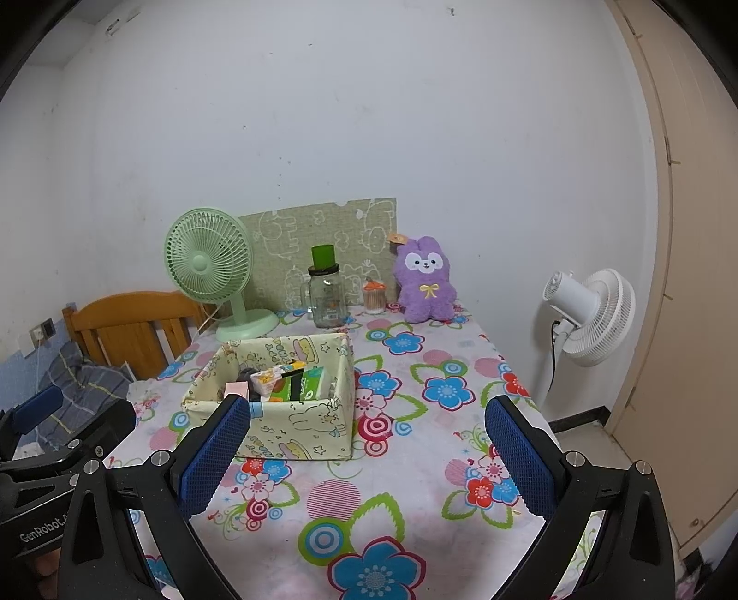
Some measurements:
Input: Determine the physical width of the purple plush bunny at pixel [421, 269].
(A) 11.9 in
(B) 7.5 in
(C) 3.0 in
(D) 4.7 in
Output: D
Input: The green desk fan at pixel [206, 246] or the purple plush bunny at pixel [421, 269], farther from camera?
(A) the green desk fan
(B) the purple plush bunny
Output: B
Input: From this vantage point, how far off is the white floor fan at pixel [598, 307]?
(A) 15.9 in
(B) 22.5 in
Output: B
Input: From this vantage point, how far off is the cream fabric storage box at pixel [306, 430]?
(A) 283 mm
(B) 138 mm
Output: A
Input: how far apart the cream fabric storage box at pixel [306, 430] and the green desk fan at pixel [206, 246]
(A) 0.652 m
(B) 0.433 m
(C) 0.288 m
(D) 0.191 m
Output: B
